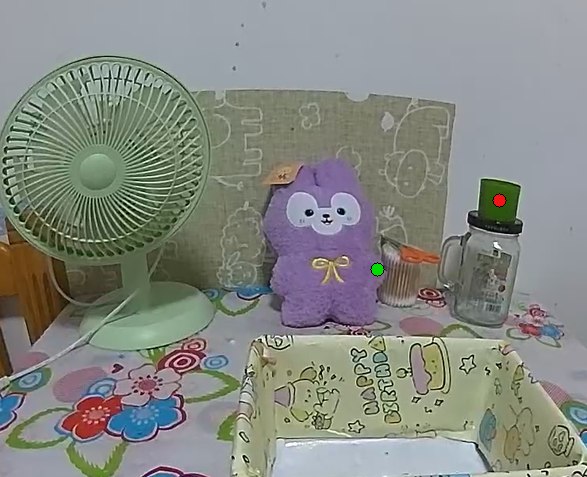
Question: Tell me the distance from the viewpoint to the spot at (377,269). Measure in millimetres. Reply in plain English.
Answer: The spot at (377,269) lies at roughly 601 mm from the camera.

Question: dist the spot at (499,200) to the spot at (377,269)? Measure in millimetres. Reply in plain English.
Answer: The actual distance between the spot at (499,200) and the spot at (377,269) is close to 177 mm.

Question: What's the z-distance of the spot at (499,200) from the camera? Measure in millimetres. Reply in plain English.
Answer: The depth at the spot at (499,200) is 565 mm.

